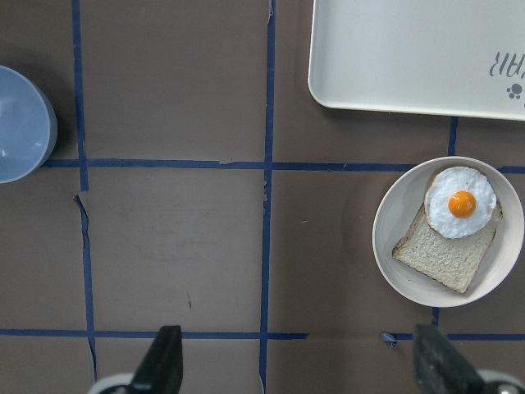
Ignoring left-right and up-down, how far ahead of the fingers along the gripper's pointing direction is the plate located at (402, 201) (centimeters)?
34.6 cm
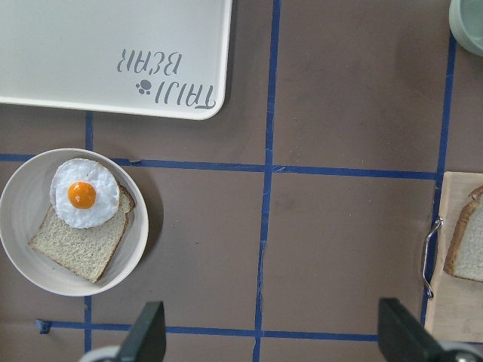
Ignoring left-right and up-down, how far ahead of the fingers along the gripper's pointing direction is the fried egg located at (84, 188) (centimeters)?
29.1 cm
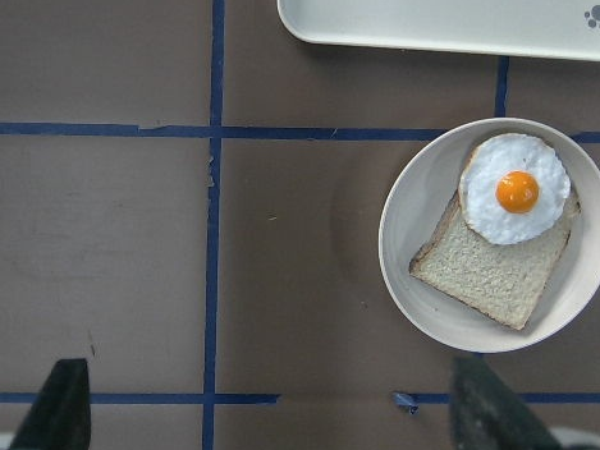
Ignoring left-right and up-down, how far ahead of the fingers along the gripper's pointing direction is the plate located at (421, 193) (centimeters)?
34.4 cm
